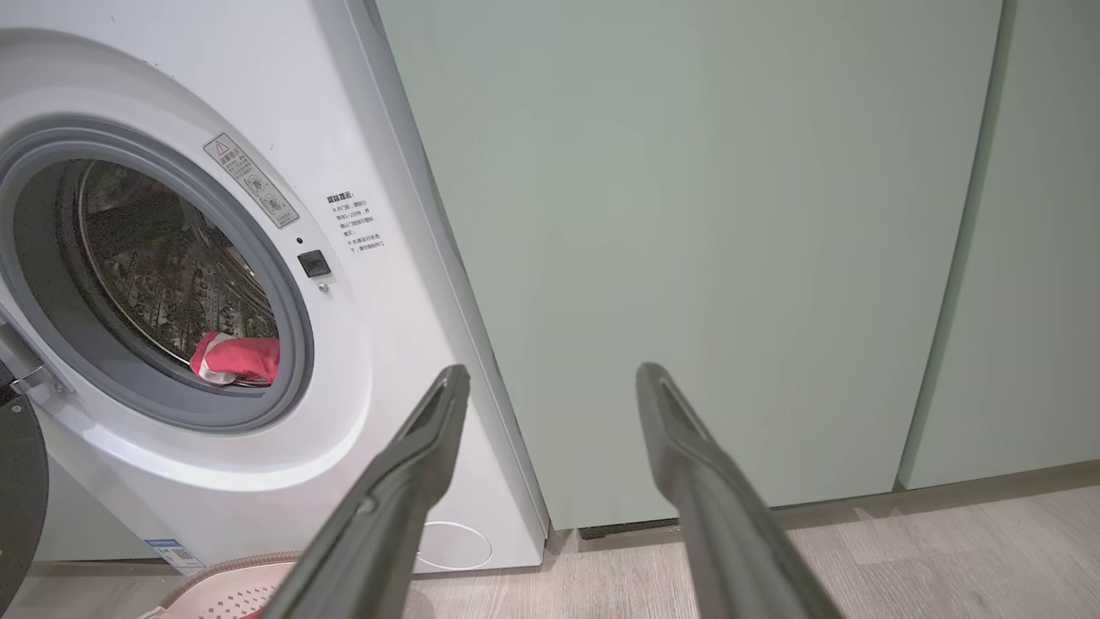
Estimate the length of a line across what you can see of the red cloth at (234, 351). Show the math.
Physical span ≈ 5.9 cm
Edges: (234, 336), (234, 380)
Apparent span = 380 − 336 = 44 px
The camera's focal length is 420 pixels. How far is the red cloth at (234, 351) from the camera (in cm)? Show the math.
Distance = focal length × physical span / apparent span = 420 × 5.9 / 44 = 56.3 cm
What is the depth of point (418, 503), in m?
0.077
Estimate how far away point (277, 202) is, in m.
0.352
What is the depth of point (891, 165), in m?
0.316
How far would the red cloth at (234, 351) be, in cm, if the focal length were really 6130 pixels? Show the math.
Distance = focal length × physical span / apparent span = 6130 × 5.9 / 44 = 822.0 cm
